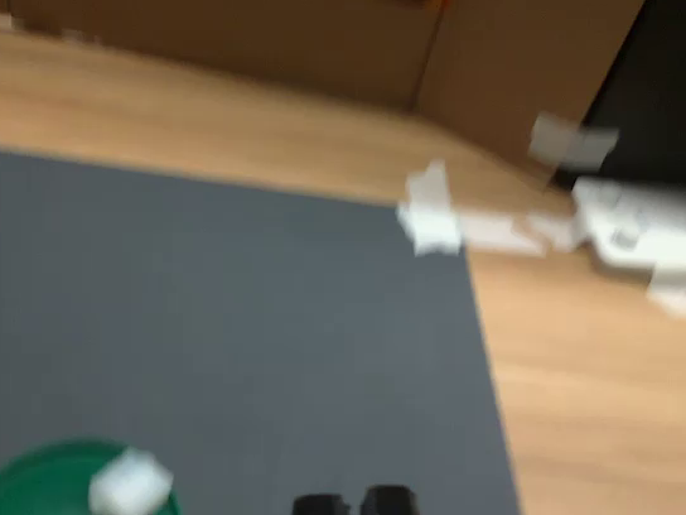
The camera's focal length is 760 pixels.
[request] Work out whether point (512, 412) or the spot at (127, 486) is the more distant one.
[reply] Point (512, 412) is the more distant one.
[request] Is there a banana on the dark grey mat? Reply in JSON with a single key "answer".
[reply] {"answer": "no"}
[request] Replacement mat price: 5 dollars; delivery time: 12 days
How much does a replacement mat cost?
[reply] 5 dollars
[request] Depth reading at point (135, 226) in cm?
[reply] I'd estimate 45.1cm.
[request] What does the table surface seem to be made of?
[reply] Light wood or wood laminate
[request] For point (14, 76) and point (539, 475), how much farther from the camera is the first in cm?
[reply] Something like 15.4cm.
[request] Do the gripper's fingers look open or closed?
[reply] Slightly open
